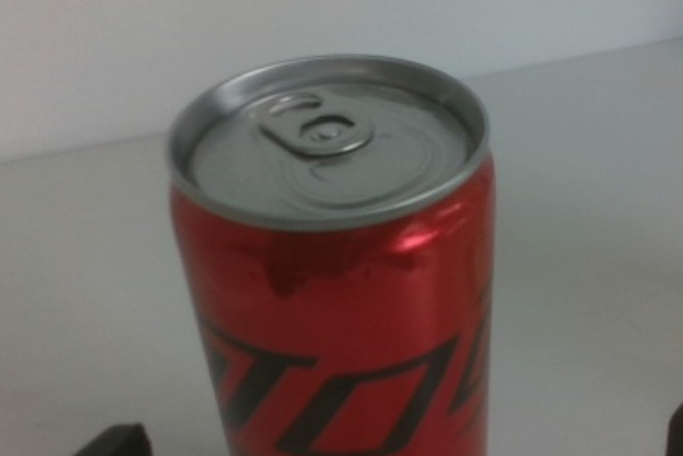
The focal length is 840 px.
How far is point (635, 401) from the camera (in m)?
0.29
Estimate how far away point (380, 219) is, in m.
0.13
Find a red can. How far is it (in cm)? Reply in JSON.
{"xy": [335, 314], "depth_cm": 12.9}
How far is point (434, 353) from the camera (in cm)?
14.2
